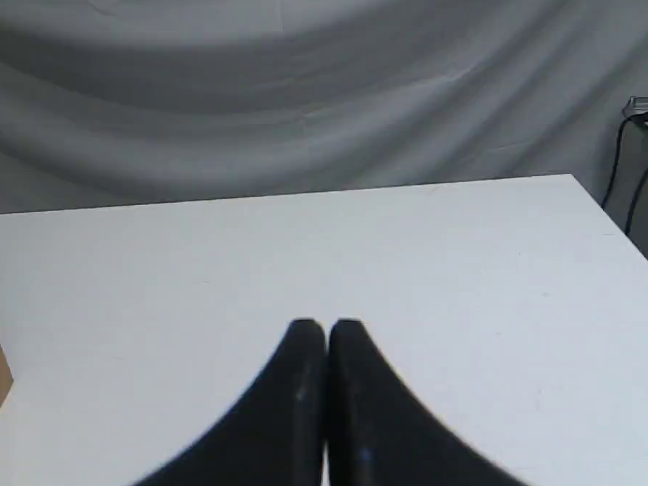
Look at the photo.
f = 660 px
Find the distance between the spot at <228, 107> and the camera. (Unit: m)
1.200 metres.
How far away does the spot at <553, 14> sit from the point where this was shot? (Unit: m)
1.153 metres.
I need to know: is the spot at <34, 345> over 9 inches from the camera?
Yes.
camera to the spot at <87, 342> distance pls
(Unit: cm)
49.7 centimetres.
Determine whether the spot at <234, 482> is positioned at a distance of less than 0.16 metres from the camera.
Yes.
